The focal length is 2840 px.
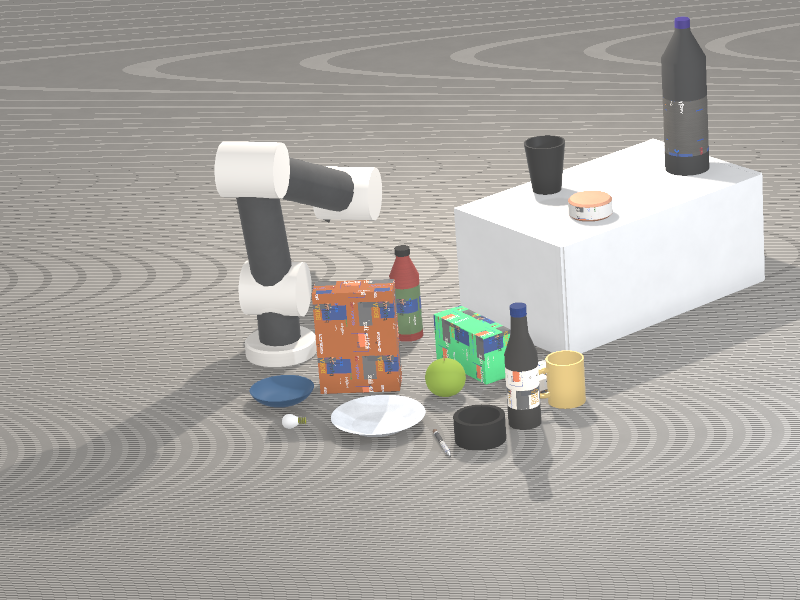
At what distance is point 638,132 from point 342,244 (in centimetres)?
90.0

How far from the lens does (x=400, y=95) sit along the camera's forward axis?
6960mm

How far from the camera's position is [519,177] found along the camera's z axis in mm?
6357

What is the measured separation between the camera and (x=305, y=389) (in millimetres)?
5331

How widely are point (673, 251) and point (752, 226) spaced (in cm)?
21.5

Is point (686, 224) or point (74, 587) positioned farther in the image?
point (686, 224)

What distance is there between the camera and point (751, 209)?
561.7 cm

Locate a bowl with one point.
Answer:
(282,390)

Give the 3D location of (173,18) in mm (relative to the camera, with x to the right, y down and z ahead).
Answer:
(-617, -766, 7721)

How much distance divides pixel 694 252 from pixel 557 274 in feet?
1.12

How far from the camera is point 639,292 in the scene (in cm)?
548.0

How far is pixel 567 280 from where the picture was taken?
5.35 meters

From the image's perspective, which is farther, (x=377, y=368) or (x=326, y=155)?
(x=326, y=155)

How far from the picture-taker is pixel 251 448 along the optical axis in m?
5.13

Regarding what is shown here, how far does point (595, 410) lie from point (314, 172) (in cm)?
73.2

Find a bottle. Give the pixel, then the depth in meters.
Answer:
(685, 103), 5.573 meters

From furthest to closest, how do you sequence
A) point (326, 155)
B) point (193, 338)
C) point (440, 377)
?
point (326, 155), point (193, 338), point (440, 377)

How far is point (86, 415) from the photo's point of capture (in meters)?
5.32

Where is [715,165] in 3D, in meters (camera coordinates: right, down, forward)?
(0.631, -0.269, 5.674)
